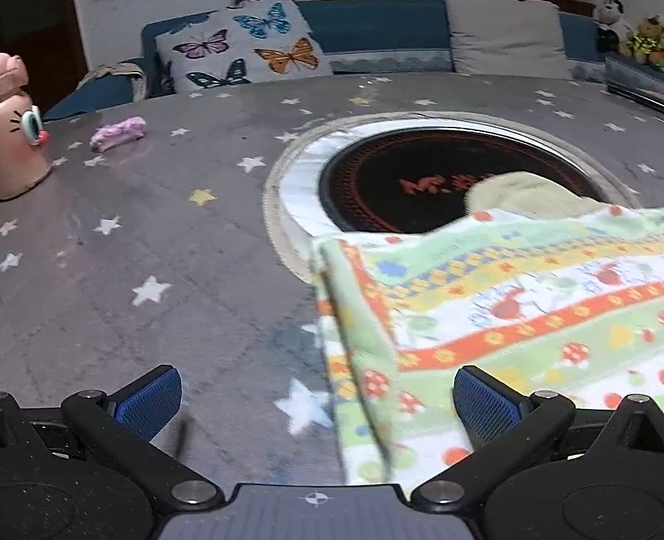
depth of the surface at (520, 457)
About 69mm.
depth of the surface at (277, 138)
About 392mm.
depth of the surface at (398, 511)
About 55mm.
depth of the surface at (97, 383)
About 180mm.
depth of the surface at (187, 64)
About 1407mm.
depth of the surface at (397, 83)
About 528mm.
